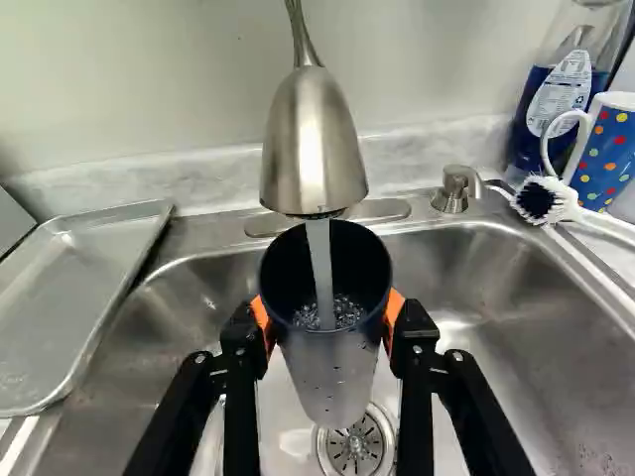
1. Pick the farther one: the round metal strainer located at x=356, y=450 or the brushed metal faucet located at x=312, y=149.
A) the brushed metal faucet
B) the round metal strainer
B
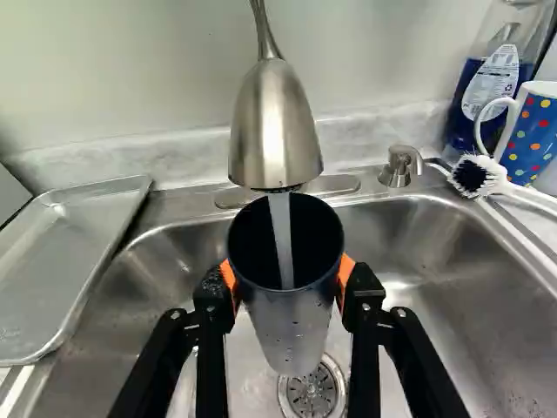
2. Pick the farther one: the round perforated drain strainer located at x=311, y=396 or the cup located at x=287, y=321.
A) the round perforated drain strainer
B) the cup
A
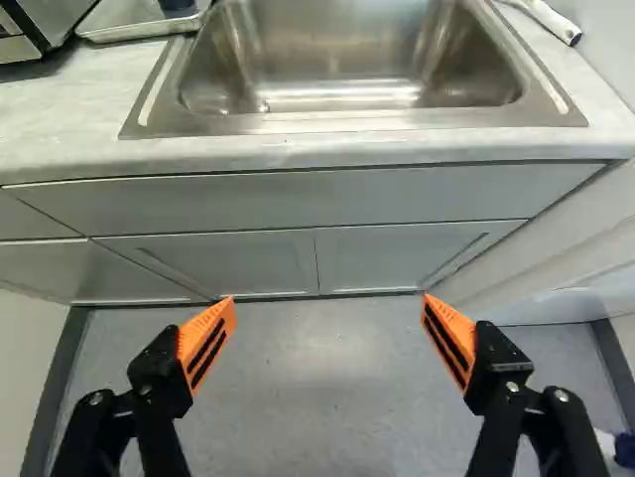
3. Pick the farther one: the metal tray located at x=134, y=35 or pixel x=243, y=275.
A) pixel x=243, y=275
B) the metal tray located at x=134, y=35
A
